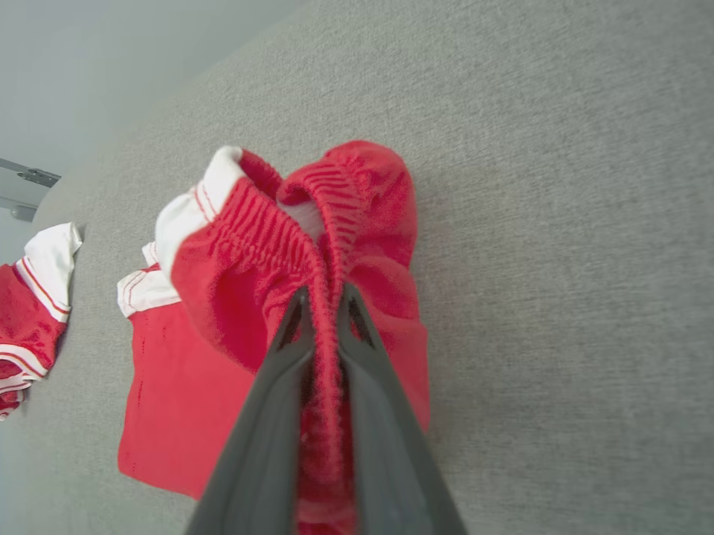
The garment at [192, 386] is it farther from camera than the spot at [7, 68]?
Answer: no
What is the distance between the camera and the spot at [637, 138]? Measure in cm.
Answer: about 15 centimetres
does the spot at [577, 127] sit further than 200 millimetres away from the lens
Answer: no
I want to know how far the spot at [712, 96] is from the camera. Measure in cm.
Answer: about 15 centimetres
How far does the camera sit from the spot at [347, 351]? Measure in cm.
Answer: about 8 centimetres
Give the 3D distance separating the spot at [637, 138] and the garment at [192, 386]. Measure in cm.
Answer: about 26 centimetres
